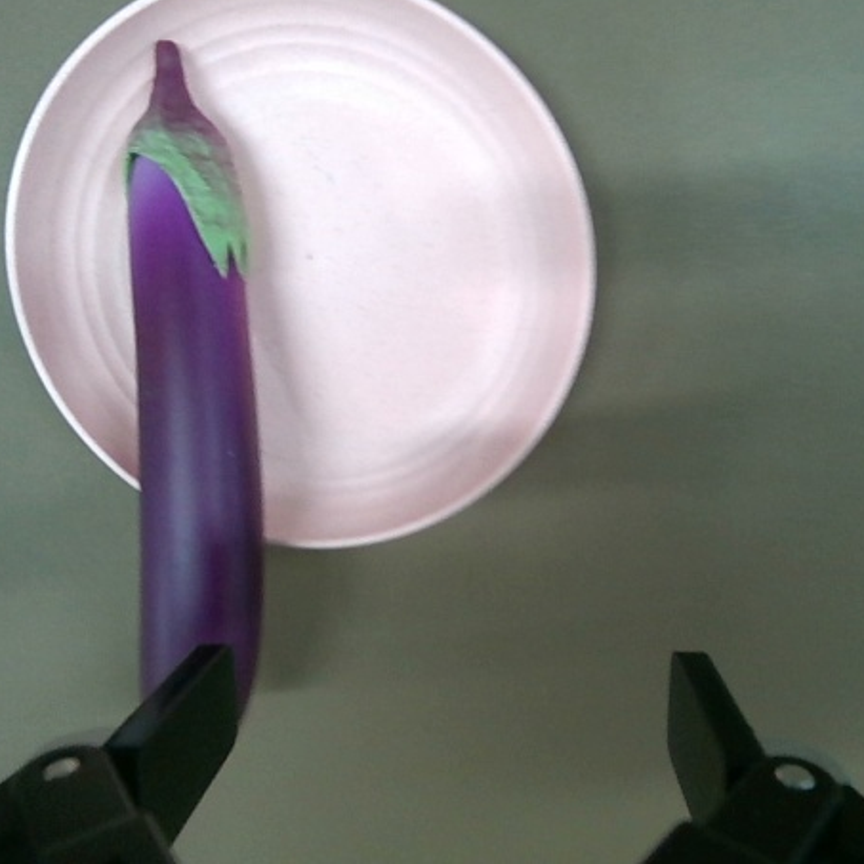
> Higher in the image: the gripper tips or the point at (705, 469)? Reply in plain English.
The point at (705, 469) is higher in the image.
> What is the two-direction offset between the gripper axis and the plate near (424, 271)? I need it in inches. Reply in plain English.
To center the plate on the tool axis, the gripper moves 0.7 inches left and 4.1 inches up.
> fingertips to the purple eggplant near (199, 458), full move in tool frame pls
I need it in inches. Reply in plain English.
Using the gripper's own axes, the move from the fingertips to the purple eggplant near (199, 458) is 3.4 inches left, 1.7 inches up and 2.9 inches forward.
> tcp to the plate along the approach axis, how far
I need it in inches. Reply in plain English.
In the gripper's forward direction, the gap from the tips to the plate measures 4.7 inches.
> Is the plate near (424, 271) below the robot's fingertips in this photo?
No.
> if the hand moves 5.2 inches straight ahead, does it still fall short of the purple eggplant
no
